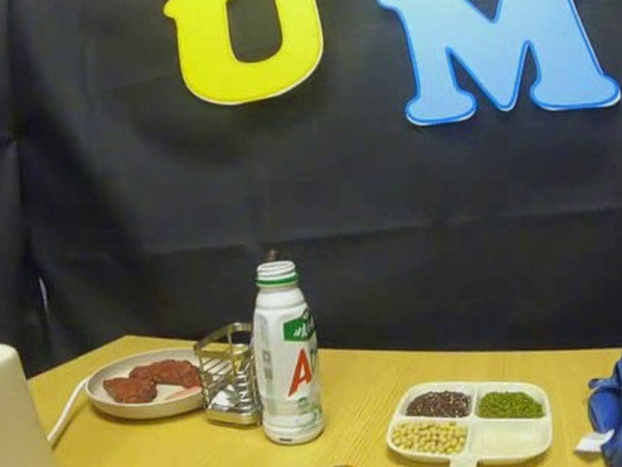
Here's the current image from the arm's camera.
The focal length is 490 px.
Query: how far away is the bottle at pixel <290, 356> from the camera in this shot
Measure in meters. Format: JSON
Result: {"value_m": 0.45}
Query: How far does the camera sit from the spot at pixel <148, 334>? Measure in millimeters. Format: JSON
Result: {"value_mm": 942}
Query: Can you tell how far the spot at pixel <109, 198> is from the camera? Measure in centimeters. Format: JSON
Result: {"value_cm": 93}
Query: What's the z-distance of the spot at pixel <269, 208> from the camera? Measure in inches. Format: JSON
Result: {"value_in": 33}
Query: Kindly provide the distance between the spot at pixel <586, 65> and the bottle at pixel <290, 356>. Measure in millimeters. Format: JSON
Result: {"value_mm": 660}
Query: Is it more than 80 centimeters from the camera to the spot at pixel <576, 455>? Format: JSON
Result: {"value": false}
